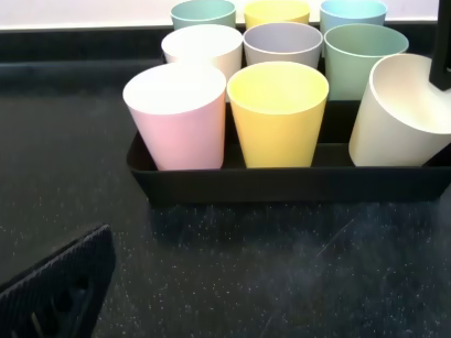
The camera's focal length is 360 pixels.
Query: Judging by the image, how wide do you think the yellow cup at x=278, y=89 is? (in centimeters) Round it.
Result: Maybe 6 cm.
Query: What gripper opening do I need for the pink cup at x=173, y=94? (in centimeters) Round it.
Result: About 6 cm, judging by the image.
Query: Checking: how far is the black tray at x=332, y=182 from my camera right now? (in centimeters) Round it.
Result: The depth is 28 cm.
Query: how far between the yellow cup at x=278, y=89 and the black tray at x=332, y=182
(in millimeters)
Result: My estimate is 88 mm.
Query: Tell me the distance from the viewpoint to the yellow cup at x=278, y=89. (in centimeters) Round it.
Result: About 30 cm.
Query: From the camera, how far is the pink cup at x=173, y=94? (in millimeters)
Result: Close to 289 mm.
